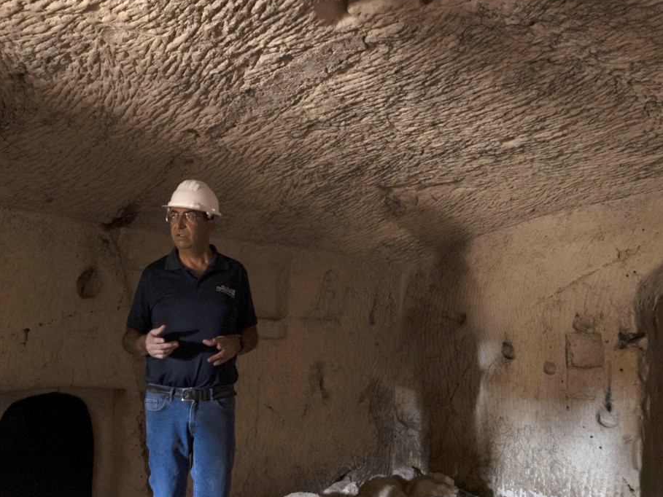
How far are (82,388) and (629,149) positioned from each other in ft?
9.19

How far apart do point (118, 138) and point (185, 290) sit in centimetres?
70

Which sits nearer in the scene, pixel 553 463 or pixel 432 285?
pixel 553 463

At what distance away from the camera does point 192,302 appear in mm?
2238

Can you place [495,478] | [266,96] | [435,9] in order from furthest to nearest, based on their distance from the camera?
1. [495,478]
2. [266,96]
3. [435,9]

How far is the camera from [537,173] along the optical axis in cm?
304

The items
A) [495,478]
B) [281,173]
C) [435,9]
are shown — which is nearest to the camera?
[435,9]

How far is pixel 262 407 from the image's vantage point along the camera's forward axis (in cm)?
357

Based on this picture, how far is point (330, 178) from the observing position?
122 inches

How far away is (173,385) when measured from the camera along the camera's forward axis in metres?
2.19

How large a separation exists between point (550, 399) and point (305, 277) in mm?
1611

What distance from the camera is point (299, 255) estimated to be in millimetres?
3842

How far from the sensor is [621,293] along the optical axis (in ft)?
10.4

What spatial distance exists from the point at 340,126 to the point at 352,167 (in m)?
0.39

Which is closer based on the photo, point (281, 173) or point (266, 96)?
point (266, 96)

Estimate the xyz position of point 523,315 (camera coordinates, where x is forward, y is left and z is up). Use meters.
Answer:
(3.55, -1.12, -0.40)

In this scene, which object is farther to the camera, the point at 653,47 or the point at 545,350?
the point at 545,350

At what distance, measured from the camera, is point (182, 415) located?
7.16 ft

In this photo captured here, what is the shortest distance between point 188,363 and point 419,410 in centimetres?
235

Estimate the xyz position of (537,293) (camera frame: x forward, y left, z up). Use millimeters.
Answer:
(3504, -1177, -264)

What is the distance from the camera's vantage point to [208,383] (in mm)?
2202

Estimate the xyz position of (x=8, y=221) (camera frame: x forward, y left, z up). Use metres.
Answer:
(2.83, 1.43, 0.11)

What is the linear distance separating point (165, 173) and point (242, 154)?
0.35 m
